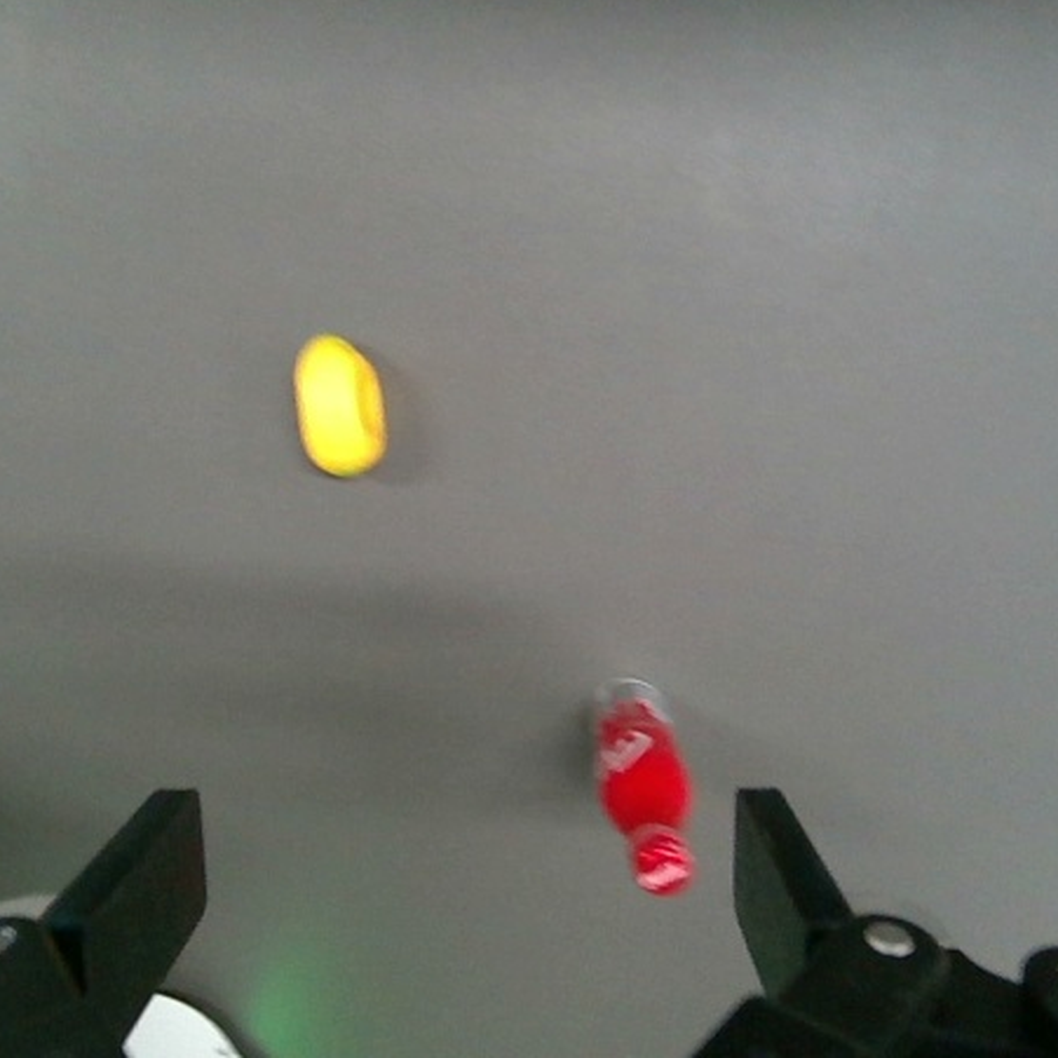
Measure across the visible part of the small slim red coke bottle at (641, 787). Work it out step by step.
True size ≈ 5.2 cm
Edges: (601, 801), (688, 772)
Size in the image = √((688 − 601)² + (801 − 772)²) = 92 px
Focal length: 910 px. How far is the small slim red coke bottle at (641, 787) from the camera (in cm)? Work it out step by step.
Depth = focal length × true size / size in the image = 910 × 5.2 / 92 = 51.4 cm
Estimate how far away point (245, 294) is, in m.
0.571
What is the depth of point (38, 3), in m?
0.539
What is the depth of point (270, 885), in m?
0.649
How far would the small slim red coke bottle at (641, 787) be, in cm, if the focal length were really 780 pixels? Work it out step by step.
Depth = focal length × true size / size in the image = 780 × 5.2 / 92 = 44.1 cm
